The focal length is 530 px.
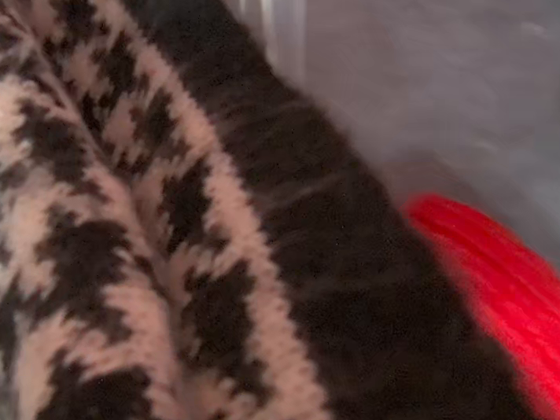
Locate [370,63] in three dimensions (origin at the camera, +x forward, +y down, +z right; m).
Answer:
(0.212, -0.048, 0.029)

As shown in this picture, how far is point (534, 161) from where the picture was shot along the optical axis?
0.21 metres

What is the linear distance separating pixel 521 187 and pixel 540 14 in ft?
0.19

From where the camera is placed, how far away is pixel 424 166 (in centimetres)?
21.1

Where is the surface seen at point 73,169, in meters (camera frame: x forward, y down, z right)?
(0.082, -0.006, -0.034)

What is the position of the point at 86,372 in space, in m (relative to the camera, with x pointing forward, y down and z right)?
(0.062, 0.019, -0.024)

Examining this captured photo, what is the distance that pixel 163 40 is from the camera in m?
0.11

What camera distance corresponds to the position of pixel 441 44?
21.5 centimetres

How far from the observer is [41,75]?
97 mm

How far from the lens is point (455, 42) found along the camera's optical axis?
0.22 metres

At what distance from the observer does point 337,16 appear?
0.699 ft

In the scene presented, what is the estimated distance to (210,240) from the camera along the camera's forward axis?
0.09 m

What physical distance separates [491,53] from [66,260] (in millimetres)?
185

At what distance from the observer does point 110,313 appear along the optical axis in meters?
0.07
